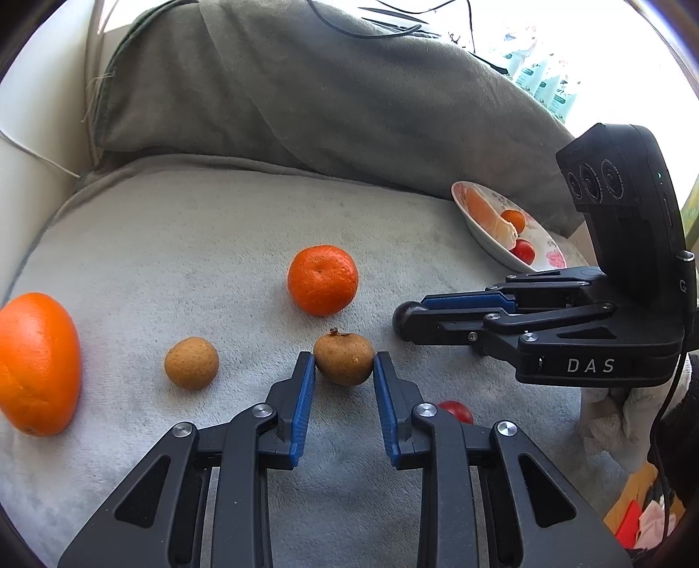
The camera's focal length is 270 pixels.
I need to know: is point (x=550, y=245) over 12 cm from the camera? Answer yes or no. yes
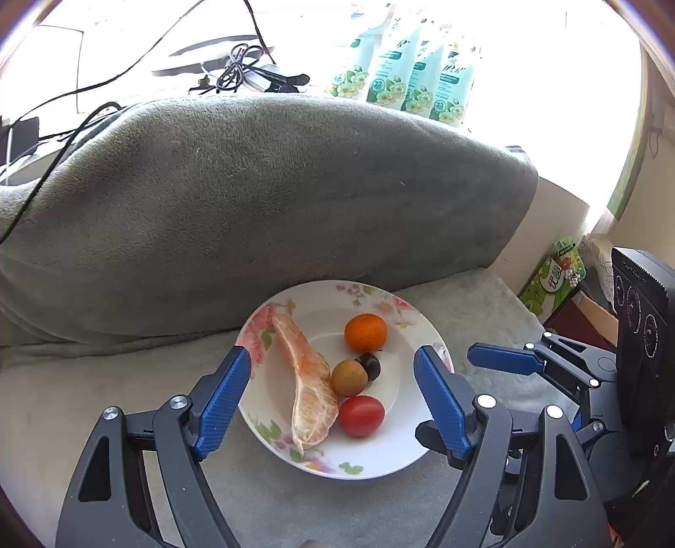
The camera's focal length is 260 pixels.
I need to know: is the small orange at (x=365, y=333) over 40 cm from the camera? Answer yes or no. no
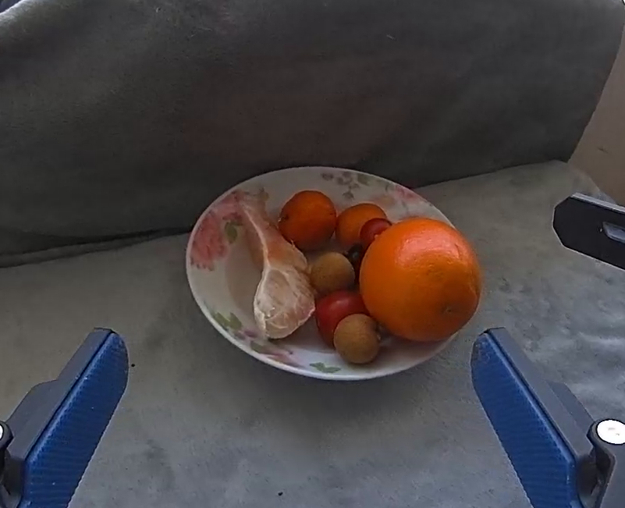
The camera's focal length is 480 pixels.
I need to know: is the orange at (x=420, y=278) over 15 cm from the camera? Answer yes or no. yes
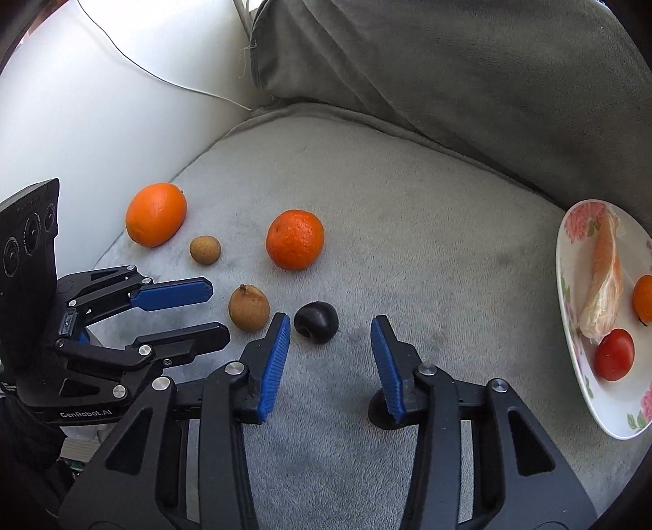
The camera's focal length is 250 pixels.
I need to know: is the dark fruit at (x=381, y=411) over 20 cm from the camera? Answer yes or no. no
